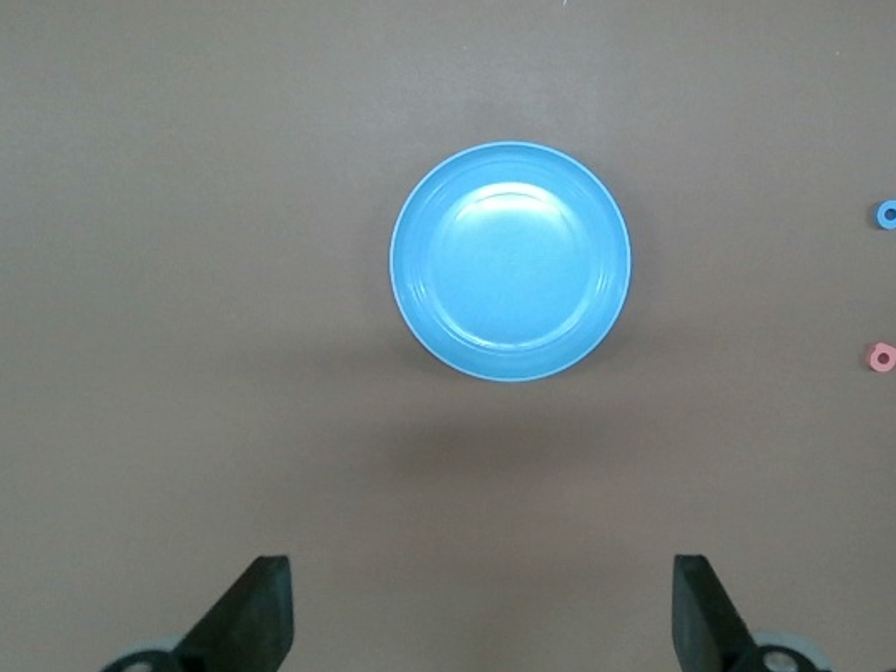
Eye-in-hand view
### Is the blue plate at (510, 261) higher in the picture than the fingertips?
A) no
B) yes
B

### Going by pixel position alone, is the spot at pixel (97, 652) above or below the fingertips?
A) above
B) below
B

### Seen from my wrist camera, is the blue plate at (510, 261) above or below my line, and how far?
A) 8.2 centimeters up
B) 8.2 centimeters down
A

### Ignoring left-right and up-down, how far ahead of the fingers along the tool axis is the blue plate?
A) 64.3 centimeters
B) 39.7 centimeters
B

